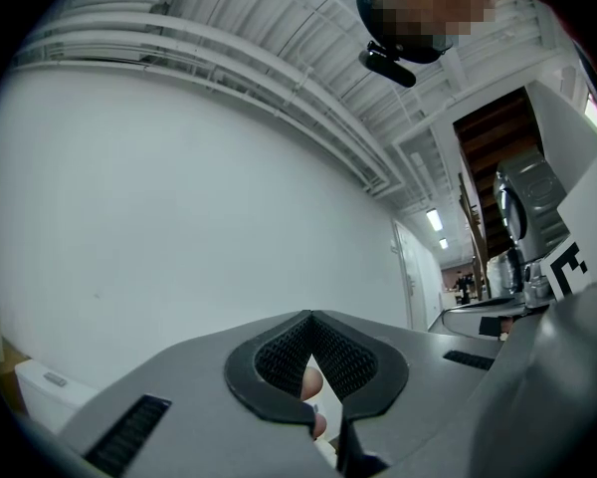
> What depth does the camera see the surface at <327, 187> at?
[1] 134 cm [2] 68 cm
1
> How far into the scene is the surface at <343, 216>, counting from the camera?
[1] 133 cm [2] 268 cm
1
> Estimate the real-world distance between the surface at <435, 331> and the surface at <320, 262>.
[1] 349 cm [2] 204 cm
1
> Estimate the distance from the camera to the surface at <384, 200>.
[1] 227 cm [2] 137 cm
1
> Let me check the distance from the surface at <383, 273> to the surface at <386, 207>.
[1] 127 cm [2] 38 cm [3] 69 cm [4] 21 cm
1
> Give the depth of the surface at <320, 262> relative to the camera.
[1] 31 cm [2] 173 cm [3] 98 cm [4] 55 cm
3
